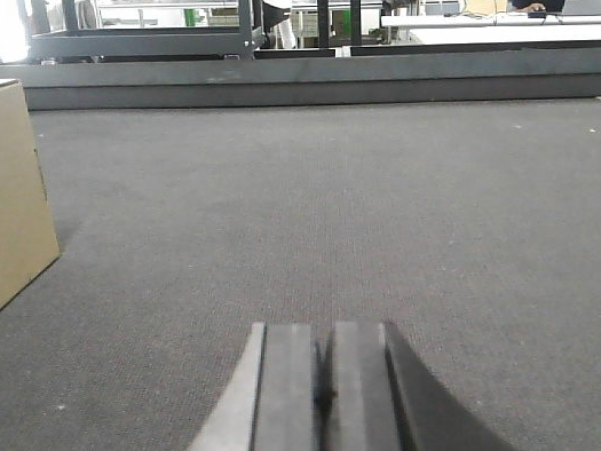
### Next: pixel (580, 418) or pixel (374, 333), which is closer to the camera?
pixel (374, 333)

### depth from camera for pixel (361, 160)
[inches]
27.8

### How far does pixel (64, 202) lie from the point of view of this shot? [inches]
24.3

### Which of the two, pixel (180, 261) or pixel (91, 105), is further from the camera?
pixel (91, 105)

### depth from camera for pixel (562, 379)
[inches]
12.9

